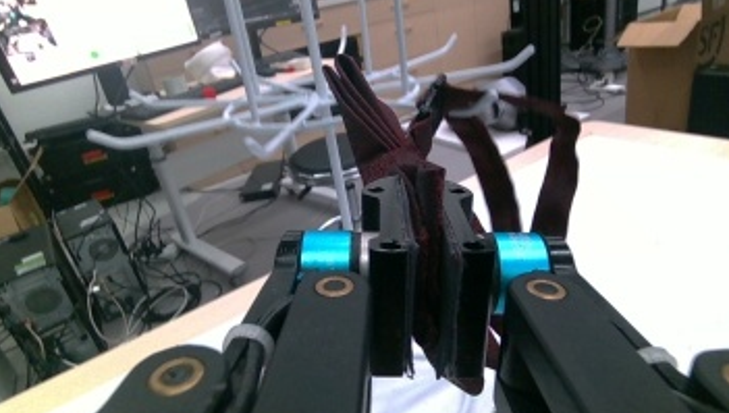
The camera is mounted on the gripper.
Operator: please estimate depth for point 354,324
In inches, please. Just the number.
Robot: 2.5
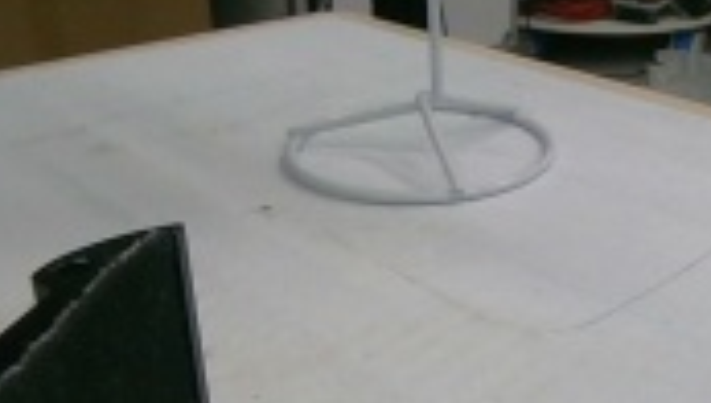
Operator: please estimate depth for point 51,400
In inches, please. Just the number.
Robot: 2.8
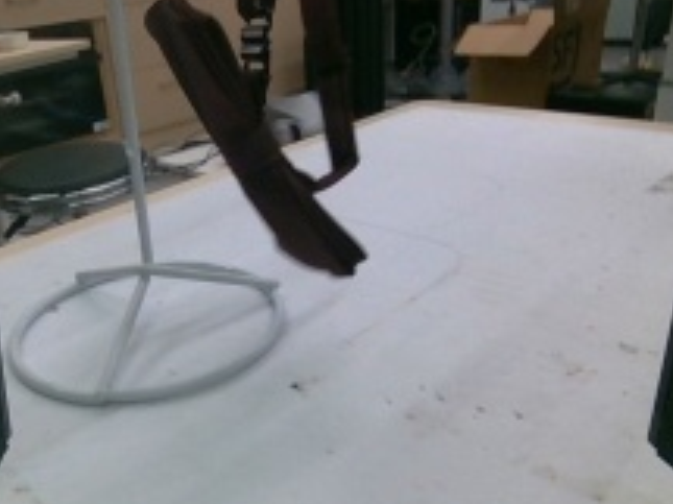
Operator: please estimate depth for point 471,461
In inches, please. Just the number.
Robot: 9.7
